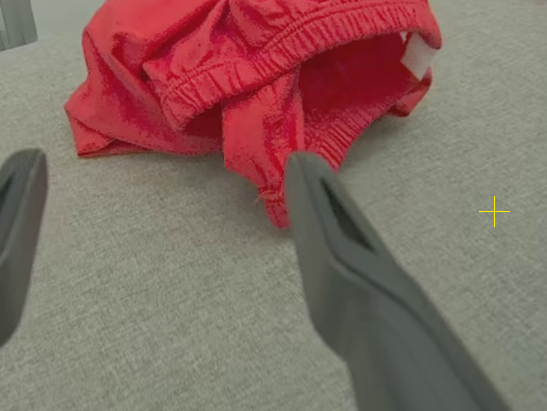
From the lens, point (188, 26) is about 262 millimetres away.
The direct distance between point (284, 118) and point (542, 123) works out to 156 millimetres.
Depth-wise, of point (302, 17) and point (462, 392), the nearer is point (462, 392).
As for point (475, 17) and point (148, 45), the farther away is point (475, 17).
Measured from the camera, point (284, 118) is 244 millimetres away.
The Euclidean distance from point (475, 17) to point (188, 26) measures 249 millimetres.
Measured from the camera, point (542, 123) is 330 millimetres away.
